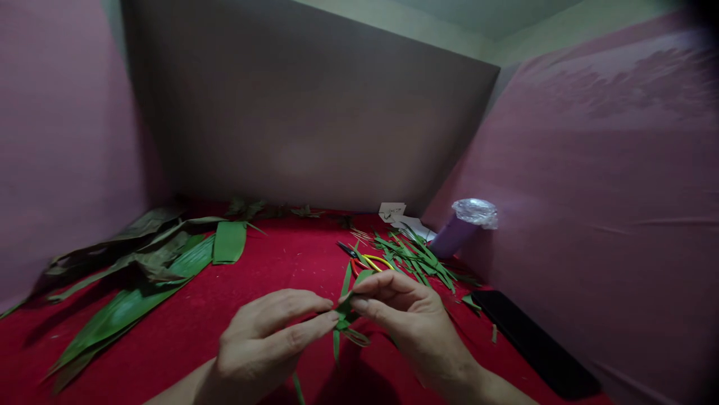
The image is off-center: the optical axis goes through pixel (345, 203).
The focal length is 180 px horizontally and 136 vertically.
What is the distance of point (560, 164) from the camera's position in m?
0.322

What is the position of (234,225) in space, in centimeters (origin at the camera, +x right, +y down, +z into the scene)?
(-27.7, 7.4, 44.0)

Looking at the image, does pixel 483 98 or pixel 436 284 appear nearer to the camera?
pixel 436 284

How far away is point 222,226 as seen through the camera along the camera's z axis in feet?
1.395

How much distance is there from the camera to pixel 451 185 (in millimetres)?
562

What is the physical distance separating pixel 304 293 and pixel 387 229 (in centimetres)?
44.1

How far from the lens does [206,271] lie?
32.7 cm

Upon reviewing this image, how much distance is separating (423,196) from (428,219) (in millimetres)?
110

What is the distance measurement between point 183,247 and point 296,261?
0.778ft

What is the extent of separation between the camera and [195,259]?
34.3 cm

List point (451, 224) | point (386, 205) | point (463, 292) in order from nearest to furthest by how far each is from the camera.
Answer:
point (463, 292) < point (451, 224) < point (386, 205)

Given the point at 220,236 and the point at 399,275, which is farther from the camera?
the point at 220,236

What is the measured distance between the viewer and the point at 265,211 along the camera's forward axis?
53.6 centimetres

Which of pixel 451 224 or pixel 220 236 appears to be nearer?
pixel 220 236

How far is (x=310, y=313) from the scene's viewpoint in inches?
6.20

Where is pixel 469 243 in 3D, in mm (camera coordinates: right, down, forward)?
(342, 145, 481)

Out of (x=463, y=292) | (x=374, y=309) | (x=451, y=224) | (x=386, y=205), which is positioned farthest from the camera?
(x=386, y=205)

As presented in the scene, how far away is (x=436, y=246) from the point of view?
18.92 inches

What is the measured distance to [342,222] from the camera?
1.865 ft

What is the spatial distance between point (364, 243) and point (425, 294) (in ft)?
1.042

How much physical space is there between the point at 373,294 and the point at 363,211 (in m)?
0.498

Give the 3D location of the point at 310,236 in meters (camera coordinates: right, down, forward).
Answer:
(-0.096, 0.119, 0.479)

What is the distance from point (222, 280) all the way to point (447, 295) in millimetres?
440
